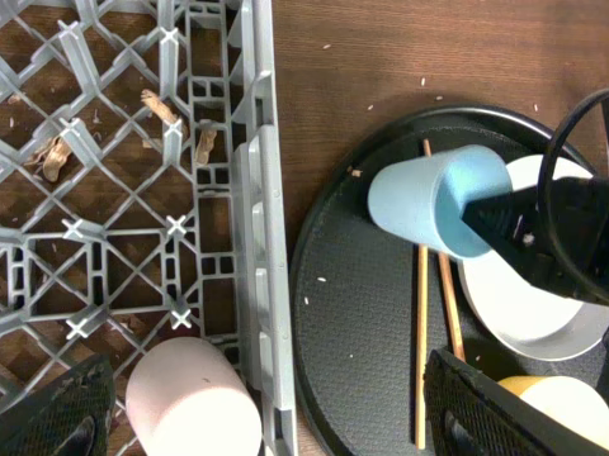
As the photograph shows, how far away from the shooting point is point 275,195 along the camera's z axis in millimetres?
231

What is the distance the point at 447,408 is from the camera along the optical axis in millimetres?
87

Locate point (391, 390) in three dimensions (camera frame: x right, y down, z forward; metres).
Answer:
(0.072, 0.137, 0.351)

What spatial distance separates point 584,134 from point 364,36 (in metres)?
0.257

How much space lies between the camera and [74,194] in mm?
280

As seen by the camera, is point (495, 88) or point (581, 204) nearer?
point (581, 204)

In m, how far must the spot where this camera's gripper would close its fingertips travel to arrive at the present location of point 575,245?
0.200

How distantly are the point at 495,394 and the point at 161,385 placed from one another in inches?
7.60

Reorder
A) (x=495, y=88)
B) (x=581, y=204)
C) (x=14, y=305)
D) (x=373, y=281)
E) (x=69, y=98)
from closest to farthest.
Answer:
1. (x=581, y=204)
2. (x=14, y=305)
3. (x=69, y=98)
4. (x=373, y=281)
5. (x=495, y=88)

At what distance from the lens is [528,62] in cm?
43.2

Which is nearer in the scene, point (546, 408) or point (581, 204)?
point (581, 204)

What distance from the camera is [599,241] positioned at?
225 millimetres

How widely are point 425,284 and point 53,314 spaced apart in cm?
29.1

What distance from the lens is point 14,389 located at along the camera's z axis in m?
0.257

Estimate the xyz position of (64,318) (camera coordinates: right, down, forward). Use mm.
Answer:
(-163, 61, 266)

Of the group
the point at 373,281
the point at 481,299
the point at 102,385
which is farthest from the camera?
the point at 481,299

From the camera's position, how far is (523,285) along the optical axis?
40.1cm

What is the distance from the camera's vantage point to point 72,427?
7.4 cm

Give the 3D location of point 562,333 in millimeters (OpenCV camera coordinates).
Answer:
(243, 100, 406)

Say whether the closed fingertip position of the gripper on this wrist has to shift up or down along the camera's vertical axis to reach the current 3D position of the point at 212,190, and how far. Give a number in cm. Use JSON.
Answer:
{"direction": "up", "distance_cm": 6.2}

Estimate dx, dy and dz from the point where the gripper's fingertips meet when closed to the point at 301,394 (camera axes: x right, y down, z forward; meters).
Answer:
(0.006, 0.094, 0.222)

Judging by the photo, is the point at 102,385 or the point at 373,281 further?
the point at 373,281

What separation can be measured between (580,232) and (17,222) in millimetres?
346

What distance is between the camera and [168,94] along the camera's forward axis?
11.68 inches

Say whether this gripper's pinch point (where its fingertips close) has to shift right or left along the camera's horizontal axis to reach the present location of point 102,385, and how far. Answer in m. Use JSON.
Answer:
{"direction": "left", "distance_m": 0.036}

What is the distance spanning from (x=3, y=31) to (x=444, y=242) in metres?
0.342

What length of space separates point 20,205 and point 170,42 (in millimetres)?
157
